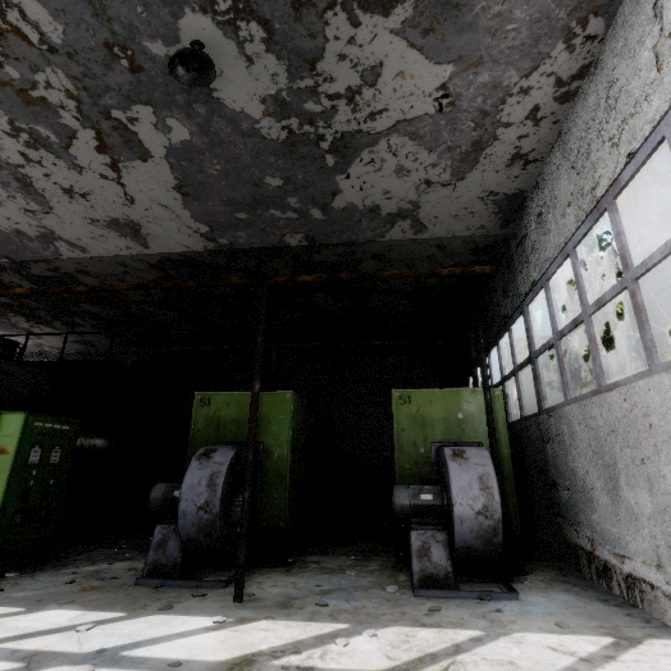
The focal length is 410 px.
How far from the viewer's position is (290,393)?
816 centimetres

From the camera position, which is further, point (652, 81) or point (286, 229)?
point (286, 229)

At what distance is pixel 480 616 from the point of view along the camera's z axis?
497cm

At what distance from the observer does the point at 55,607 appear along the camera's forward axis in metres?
5.30

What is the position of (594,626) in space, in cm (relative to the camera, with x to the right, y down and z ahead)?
(284, 316, 465)

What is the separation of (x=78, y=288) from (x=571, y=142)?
8557 millimetres

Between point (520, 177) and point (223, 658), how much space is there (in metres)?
8.47

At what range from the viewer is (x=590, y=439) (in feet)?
20.4

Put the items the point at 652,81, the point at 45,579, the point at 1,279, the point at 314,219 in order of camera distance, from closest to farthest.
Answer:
the point at 652,81 → the point at 45,579 → the point at 314,219 → the point at 1,279

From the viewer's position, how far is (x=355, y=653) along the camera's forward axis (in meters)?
4.02

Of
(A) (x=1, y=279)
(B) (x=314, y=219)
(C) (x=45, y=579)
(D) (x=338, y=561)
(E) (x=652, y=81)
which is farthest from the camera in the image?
(A) (x=1, y=279)

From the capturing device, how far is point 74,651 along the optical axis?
4.10 meters

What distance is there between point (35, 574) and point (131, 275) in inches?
312

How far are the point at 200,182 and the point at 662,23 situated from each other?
24.1 ft

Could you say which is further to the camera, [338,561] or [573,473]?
[338,561]

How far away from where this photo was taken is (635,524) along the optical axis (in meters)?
5.20

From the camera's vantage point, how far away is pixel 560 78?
5.65m

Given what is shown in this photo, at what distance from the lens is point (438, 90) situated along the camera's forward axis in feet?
19.3

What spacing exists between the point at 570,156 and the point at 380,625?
7000 millimetres

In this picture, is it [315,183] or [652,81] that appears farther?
[315,183]

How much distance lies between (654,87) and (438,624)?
6.32m

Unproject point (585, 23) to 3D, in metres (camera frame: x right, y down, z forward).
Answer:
(3.19, -3.99, 4.89)

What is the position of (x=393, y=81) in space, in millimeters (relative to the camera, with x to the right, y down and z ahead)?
(859, -3754, 5756)
